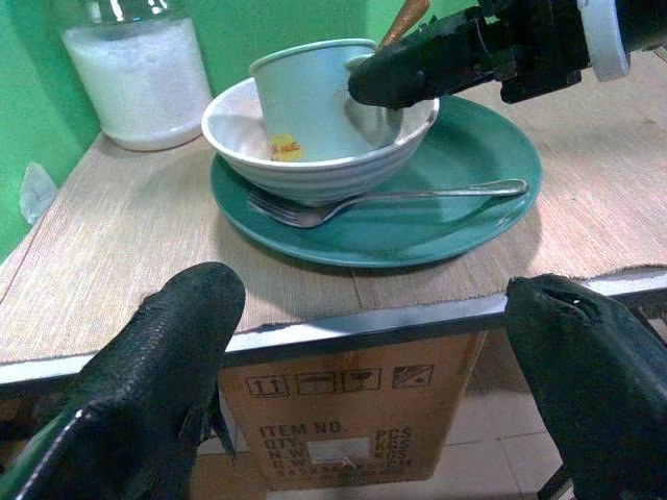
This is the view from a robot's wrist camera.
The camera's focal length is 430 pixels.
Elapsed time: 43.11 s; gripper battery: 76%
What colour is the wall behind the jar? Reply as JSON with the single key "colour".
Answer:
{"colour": "green"}
Tell me whether pixel (371, 323) is closer to the camera than the teal plate seen at (459, 203). Reply YES or NO.
Answer:
YES
Estimate the extra distance from the camera to pixel (341, 228) compared with pixel (172, 451). Use cm. Just the number.
Answer:
20.3
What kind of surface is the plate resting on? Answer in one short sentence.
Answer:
The plate is resting on a tabletop with a light wood-grain look.
the depth at pixel (318, 72) (cm)? Just the number.
Answer:
23.6
At what distance from the camera does the metal fork seen at (306, 216) appear (cm)? Just the number.
Answer:
26.8
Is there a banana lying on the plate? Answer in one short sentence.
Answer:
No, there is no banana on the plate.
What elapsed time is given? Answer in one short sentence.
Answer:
The elapsed time is 43.11 s.
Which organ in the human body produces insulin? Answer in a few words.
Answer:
The pancreas
